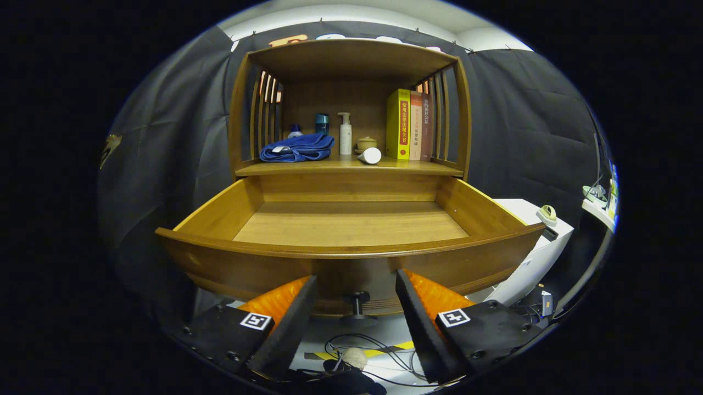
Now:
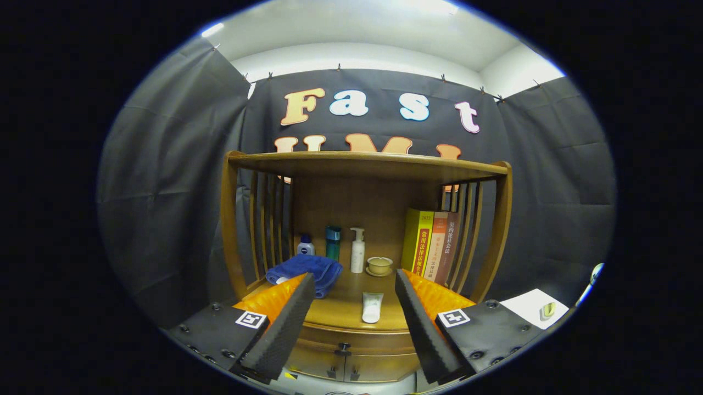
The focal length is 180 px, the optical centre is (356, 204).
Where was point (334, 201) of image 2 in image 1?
[322, 95]
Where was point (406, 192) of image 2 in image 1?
[384, 88]
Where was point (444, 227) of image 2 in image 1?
[419, 102]
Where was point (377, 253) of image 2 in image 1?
[364, 136]
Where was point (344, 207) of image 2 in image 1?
[331, 99]
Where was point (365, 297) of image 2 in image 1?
[361, 154]
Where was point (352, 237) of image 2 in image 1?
[340, 121]
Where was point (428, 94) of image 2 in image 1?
[402, 38]
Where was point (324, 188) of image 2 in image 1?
[313, 87]
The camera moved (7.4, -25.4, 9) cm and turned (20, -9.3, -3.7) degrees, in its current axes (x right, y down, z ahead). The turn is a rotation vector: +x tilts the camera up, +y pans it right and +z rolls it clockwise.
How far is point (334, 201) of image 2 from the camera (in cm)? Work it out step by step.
Match in image 1: (322, 95)
Lens distortion: too large to triangulate
Estimated depth ≈ 63.6 cm
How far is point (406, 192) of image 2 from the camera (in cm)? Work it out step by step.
Match in image 1: (384, 88)
Lens distortion: too large to triangulate
Estimated depth ≈ 60.8 cm
